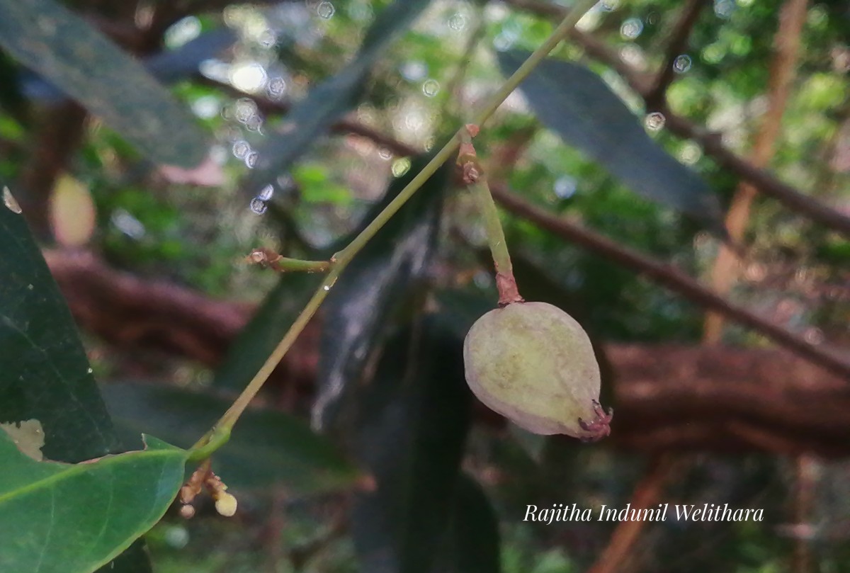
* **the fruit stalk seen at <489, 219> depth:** 87 millimetres
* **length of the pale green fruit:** 15 millimetres
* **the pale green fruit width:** 11 millimetres
